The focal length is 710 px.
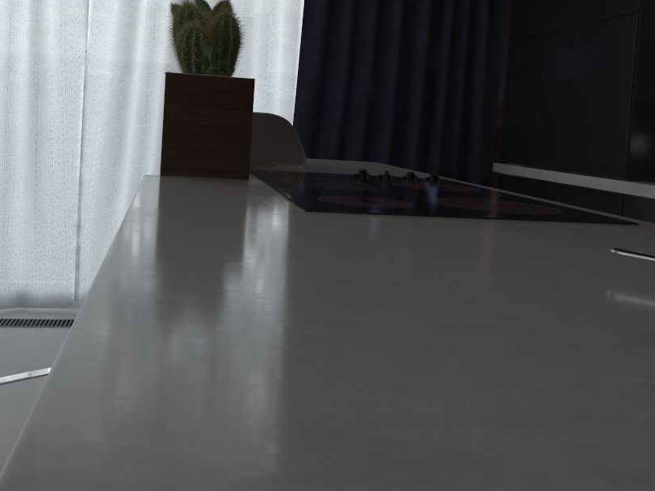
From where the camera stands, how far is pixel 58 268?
10.1ft

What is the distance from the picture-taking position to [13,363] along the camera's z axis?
247 cm

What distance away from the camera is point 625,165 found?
241 centimetres

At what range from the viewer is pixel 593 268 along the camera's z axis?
680 millimetres

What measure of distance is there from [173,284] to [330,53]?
2.79 meters

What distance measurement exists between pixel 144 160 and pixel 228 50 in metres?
1.67

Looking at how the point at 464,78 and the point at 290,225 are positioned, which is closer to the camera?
the point at 290,225

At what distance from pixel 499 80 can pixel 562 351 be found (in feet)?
10.2

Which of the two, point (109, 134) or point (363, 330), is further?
point (109, 134)

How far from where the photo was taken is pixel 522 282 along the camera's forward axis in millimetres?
589

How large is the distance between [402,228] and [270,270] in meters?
0.33

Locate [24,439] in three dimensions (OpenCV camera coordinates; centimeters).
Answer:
(-11, 7, 26)

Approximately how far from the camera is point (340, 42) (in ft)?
10.2

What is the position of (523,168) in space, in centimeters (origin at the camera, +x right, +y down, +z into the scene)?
(83, -33, 302)

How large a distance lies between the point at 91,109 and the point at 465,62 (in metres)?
1.70

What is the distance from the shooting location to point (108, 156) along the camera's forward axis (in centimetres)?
302

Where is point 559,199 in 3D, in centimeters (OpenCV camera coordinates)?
(91, -18, 281)

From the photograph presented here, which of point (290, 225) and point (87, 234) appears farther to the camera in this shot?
point (87, 234)

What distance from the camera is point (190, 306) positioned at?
1.46ft

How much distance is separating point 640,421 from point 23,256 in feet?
10.2

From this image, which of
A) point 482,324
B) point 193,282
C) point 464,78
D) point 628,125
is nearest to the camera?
point 482,324

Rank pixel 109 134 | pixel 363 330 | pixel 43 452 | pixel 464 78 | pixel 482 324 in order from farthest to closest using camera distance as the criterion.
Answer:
1. pixel 464 78
2. pixel 109 134
3. pixel 482 324
4. pixel 363 330
5. pixel 43 452

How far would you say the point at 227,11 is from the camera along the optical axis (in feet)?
4.95
